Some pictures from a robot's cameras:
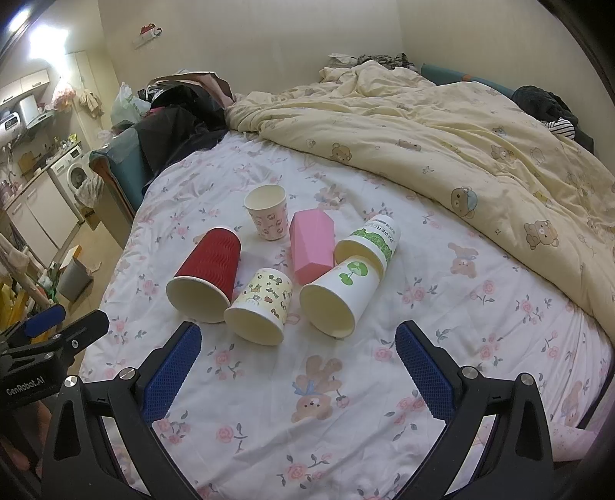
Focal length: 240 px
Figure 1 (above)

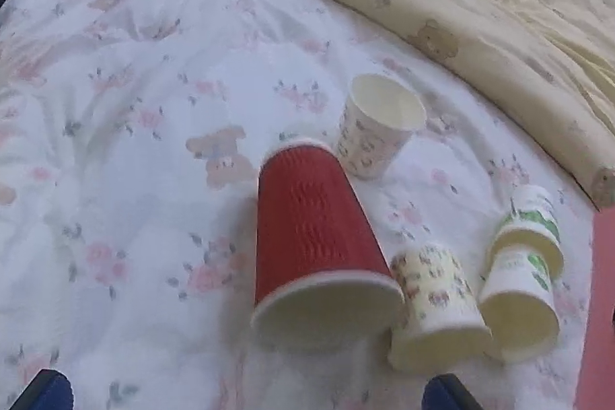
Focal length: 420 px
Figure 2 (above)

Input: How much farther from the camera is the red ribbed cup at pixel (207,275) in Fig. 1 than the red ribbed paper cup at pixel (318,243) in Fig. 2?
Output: 4 cm
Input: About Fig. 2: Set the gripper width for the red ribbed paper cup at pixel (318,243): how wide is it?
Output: Approx. 7 cm
